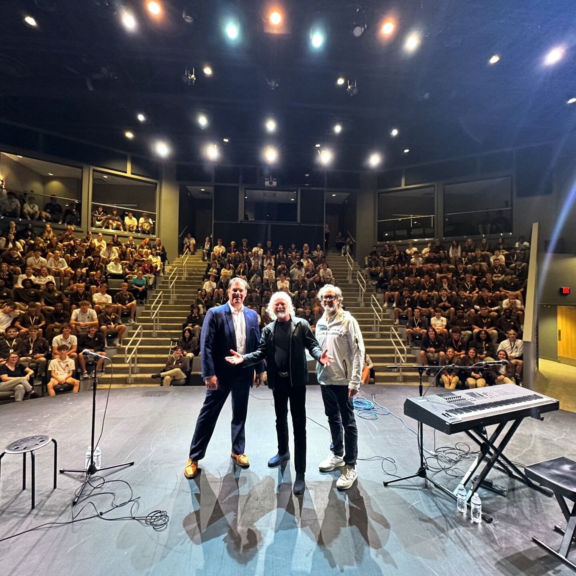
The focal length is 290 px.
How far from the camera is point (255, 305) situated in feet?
25.5

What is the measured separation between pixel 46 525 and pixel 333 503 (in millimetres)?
1975

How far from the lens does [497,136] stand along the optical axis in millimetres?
10164

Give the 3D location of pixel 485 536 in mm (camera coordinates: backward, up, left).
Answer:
(-1927, -1626, -1291)

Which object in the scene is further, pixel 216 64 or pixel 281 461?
pixel 216 64

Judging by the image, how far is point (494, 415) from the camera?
2.09m

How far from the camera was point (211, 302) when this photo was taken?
7.90m

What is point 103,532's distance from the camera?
192 cm

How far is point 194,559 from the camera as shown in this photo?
1.72 m

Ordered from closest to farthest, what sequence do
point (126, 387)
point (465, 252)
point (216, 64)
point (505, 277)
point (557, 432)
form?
point (557, 432)
point (126, 387)
point (216, 64)
point (505, 277)
point (465, 252)

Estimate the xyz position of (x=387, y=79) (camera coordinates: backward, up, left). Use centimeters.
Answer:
(-723, 513, -243)

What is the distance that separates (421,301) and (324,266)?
3360 mm

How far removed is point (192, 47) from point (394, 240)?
1019cm

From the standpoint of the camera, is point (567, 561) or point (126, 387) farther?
point (126, 387)

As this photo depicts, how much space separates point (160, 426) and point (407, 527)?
2.85 m

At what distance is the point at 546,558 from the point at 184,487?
2476 millimetres

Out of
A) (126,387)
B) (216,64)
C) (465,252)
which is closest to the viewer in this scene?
(126,387)

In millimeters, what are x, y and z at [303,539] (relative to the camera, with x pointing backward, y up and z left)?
(-1876, -1599, -98)

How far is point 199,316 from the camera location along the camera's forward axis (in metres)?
7.25

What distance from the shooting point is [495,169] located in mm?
11258

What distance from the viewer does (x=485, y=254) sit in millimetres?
9508

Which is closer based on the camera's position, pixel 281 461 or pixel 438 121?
pixel 281 461

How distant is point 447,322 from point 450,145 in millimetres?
7842
